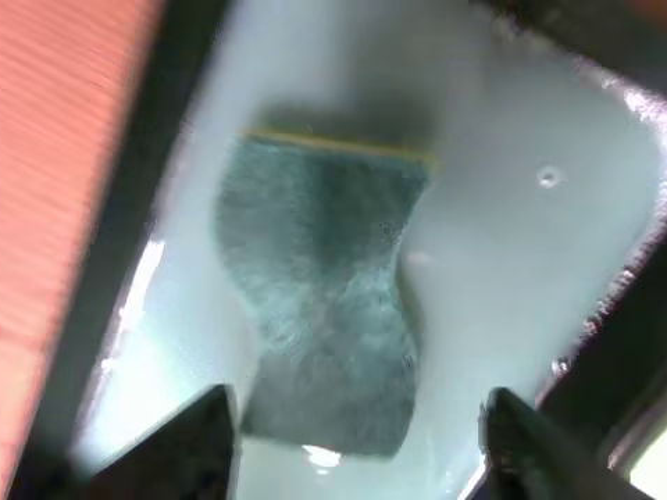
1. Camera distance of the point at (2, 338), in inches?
7.9 inches
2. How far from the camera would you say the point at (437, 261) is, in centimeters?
17.3 centimeters
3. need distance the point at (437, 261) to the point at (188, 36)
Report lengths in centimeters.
11.7 centimeters
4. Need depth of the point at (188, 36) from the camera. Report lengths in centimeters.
15.0 centimeters
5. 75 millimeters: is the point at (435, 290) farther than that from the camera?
yep
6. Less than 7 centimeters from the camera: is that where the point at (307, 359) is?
nope
